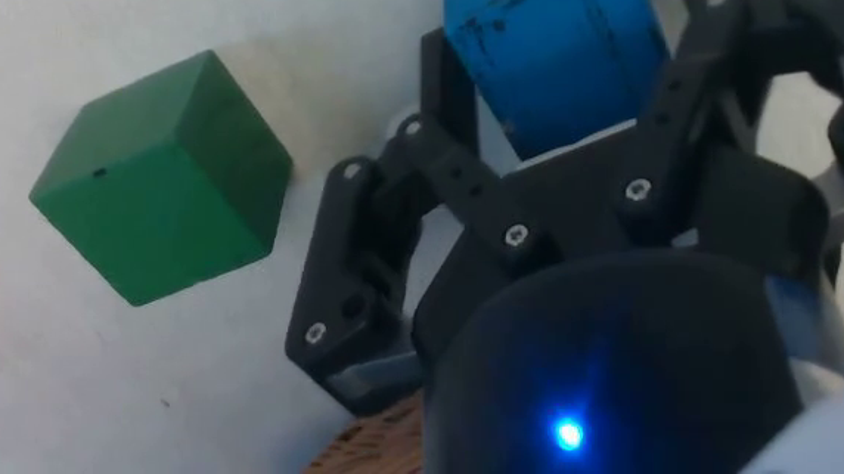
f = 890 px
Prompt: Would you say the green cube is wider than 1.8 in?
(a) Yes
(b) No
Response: (a) Yes

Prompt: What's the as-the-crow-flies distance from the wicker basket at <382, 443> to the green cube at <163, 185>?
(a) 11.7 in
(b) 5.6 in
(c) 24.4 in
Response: (b) 5.6 in

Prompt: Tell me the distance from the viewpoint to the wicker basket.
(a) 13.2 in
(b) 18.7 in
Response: (a) 13.2 in

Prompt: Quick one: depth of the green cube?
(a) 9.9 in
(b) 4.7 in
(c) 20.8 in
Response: (a) 9.9 in

